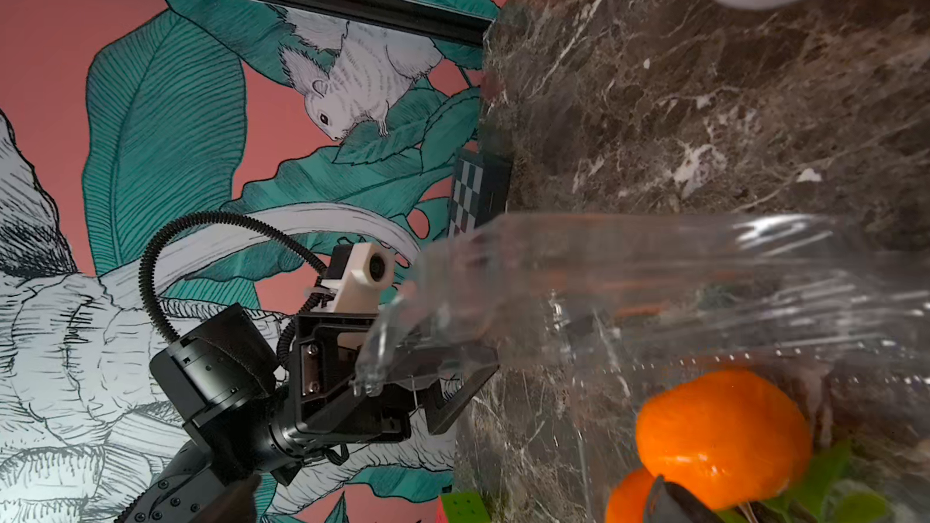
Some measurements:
The Euclidean distance from the gripper fingertips to the orange at pixel column 725, row 439 is 0.116 m.
